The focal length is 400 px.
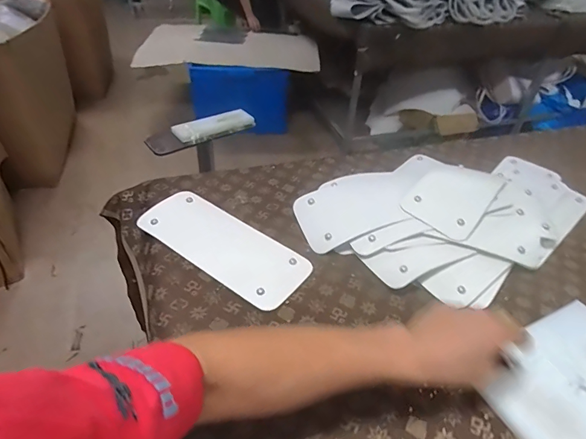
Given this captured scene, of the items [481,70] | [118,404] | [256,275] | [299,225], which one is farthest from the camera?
[481,70]

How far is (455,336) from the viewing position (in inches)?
16.05

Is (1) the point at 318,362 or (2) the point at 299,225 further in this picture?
(2) the point at 299,225

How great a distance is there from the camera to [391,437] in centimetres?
44.4

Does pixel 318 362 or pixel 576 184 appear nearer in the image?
pixel 318 362

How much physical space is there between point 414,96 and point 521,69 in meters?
0.601

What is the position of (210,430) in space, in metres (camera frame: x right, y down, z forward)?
(-0.089, 0.229, 0.437)

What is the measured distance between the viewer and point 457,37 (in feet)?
6.139

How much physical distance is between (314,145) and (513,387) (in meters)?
1.815

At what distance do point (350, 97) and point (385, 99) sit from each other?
311mm

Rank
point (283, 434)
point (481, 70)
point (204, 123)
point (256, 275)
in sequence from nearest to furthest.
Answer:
point (283, 434) → point (256, 275) → point (204, 123) → point (481, 70)

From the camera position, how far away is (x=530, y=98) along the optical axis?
7.300 feet

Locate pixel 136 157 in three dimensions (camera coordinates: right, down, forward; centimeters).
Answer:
(-83.7, -33.2, 215.7)

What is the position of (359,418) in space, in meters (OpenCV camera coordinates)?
(0.076, 0.227, 0.457)

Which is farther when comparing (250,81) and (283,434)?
(250,81)

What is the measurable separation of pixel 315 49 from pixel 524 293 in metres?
2.211

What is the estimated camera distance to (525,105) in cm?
227.4

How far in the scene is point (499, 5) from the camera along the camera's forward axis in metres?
1.770

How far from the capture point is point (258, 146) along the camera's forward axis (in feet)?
7.410

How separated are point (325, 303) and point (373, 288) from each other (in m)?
0.080

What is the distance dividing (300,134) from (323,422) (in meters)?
1.885

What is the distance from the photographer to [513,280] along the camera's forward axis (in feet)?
2.049

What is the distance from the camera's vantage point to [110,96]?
2.556 meters
